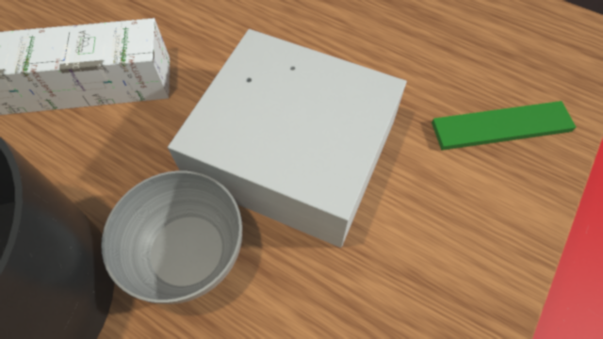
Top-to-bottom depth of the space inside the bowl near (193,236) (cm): 4 cm
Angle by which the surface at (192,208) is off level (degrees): 50 deg
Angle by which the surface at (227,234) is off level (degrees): 52 deg
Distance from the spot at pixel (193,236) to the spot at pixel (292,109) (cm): 13 cm
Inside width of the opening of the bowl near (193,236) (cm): 10 cm
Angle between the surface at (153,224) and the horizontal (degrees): 50 deg
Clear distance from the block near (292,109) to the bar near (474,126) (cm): 4 cm
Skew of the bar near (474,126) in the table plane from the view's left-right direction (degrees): 9 deg
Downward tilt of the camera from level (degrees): 62 deg
